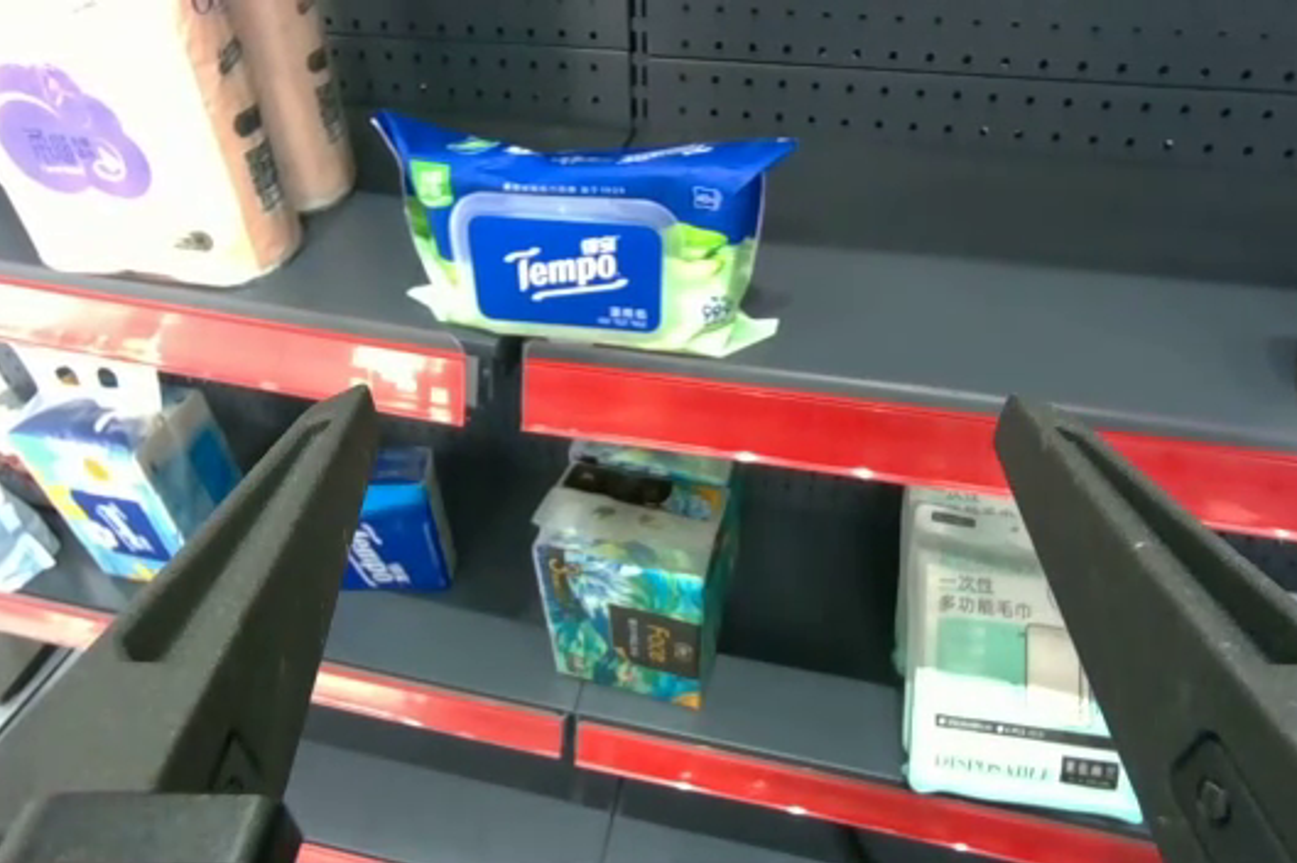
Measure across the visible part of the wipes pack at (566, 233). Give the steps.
Actual size: about 17.1 cm
Edges: (411, 223), (755, 247)
Size in pixels = sqrt((755 - 411)^2 + (247 - 223)^2) = 345 px
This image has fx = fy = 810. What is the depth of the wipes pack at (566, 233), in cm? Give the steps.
Distance from the camera = focal length * actual size / size in pixels = 810 * 17.1 / 345 = 40.1 cm
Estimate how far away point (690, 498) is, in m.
0.62
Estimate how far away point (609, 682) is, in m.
0.71
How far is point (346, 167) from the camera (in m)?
0.55
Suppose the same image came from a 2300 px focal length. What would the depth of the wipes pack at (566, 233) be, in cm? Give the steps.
Distance from the camera = focal length * actual size / size in pixels = 2300 * 17.1 / 345 = 114.0 cm
